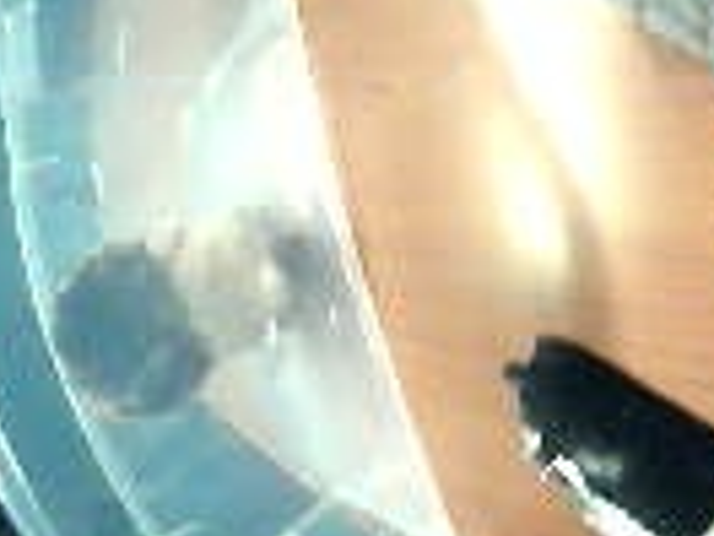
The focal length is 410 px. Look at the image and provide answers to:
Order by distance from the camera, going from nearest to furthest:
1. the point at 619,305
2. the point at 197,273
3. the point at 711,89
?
1. the point at 711,89
2. the point at 619,305
3. the point at 197,273

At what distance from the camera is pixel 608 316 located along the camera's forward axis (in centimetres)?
11.0

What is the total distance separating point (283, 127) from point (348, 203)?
47mm

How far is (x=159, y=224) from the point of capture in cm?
15.3

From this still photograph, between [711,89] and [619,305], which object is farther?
[619,305]

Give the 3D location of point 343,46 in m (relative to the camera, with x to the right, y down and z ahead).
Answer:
(-0.012, -0.100, 0.180)

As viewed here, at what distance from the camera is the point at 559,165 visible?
111 mm

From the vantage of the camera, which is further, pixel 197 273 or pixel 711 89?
pixel 197 273

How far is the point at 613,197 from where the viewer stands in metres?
0.099

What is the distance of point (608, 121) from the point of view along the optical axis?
9.5 centimetres

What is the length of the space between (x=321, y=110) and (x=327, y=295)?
89 millimetres

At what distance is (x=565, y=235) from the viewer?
0.116 metres

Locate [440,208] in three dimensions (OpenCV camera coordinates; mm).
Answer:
(31, -23, 157)

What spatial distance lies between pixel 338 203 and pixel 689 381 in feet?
0.555

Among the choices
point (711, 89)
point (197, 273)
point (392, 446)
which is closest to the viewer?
point (711, 89)

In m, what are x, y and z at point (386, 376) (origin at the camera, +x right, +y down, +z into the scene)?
(0.013, 0.056, 0.211)

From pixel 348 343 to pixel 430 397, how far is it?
0.049 meters

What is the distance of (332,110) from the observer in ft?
0.643

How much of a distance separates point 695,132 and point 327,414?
180mm

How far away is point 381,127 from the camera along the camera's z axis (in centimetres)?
17.3

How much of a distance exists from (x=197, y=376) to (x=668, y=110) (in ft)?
0.581

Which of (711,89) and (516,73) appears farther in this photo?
(516,73)

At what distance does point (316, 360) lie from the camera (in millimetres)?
186
